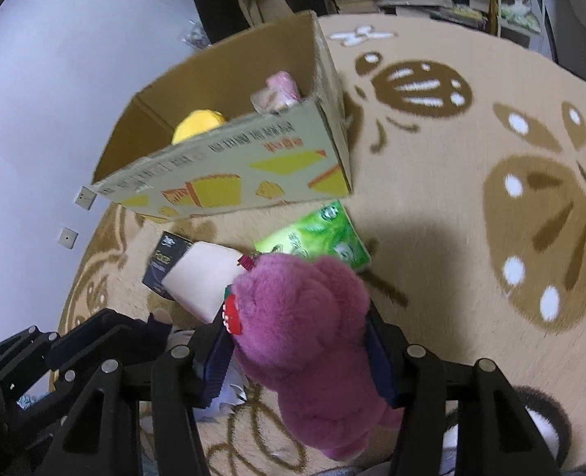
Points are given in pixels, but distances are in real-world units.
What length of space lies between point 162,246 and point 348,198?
0.197 meters

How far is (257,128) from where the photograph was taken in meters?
0.135

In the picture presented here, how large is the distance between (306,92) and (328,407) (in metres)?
0.295

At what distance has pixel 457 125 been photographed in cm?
19.2

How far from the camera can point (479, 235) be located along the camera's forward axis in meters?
0.158

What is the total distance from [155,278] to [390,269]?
8.85 inches

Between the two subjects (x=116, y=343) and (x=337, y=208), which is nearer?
(x=116, y=343)

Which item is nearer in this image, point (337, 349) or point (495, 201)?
point (337, 349)

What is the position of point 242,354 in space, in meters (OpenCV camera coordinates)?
(-0.021, 0.049, 0.097)

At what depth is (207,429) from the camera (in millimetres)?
180

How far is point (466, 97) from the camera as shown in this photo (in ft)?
0.644

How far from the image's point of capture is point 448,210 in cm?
17.4

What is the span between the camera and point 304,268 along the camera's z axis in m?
0.102

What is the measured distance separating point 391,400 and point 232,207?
21.7 cm

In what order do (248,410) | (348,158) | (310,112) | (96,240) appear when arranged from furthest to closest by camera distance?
(96,240)
(348,158)
(248,410)
(310,112)

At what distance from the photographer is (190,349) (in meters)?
0.078

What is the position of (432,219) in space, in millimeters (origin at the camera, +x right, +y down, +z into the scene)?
(110, -14, 178)

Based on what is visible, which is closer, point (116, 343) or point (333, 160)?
point (116, 343)

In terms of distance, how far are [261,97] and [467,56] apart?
0.967ft

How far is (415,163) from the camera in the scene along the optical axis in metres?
0.198

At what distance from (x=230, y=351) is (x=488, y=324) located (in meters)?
0.174

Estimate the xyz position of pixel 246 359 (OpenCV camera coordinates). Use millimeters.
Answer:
(-20, 52, 97)

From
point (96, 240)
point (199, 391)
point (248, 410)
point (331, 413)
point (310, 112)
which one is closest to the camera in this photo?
point (199, 391)
